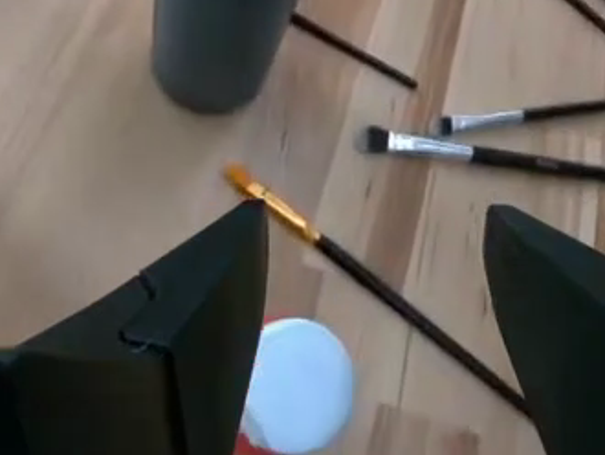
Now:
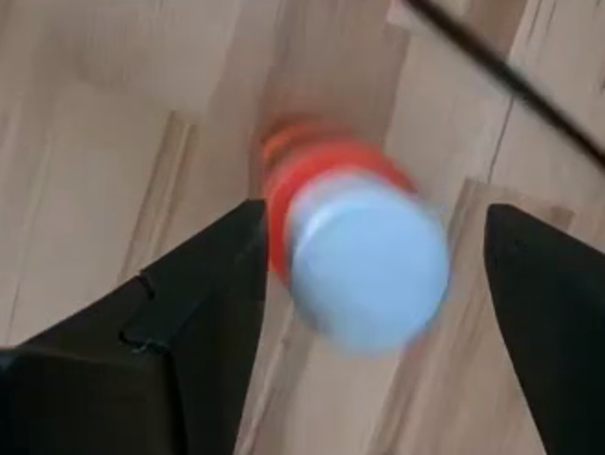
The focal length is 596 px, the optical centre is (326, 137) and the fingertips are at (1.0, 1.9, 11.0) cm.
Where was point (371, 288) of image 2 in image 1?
[299, 385]
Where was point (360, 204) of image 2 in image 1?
[293, 325]
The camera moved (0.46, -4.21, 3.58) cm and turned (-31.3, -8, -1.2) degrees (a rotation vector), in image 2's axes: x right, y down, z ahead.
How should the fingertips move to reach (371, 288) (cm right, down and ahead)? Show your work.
In image 1: (299, 385)
Lens distortion: small
Corrected for the turn = (299, 385) rotated by (31.3, 8, 1.2) degrees = (382, 46)
Parallax in y = 46 − 288 = -242 px
Pixels from centre = 46 − 137 = -91 px
Depth = (focal length × move down − pixels from centre × move ahead) / parallax = (596 × (-4.21) − (-91) × 3.58) / (-242) = (-2509.16 − (-325.78)) / (-242) = -2183.38 / (-242) = 9.0 cm
Right of the camera = (x − centre x) × depth / focal length = (371 − 326) × 9.0 / 596 = 0.7 cm
Down from the camera = (y − centre y) × depth / focal length = (288 − 137) × 9.0 / 596 = 2.3 cm
Offset = (right, down, depth) − fingertips = (0.7, 2.3, 9.0) − (1.0, 1.9, 11.0) = (-0.3, 0.4, -2.0) cm
Between the fingers? yes
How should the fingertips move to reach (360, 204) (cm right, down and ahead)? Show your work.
In image 1: (293, 325)
Lens distortion: small
Corrected for the turn = (293, 325) rotated by (31.3, 8, 1.2) degrees = (378, -10)
Parallax in y = -10 − 204 = -214 px
Pixels from centre = -10 − 137 = -147 px
Depth = (focal length × move down − pixels from centre × move ahead) / parallax = (596 × (-4.21) − (-147) × 3.58) / (-214) = (-2509.16 − (-526.26)) / (-214) = -1982.9 / (-214) = 9.3 cm
Right of the camera = (x − centre x) × depth / focal length = (360 − 326) × 9.3 / 596 = 0.5 cm
Down from the camera = (y − centre y) × depth / focal length = (204 − 137) × 9.3 / 596 = 1.0 cm
Offset = (right, down, depth) − fingertips = (0.5, 1.0, 9.3) − (1.0, 1.9, 11.0) = (-0.5, -0.9, -1.7) cm
Between the fingers? maybe
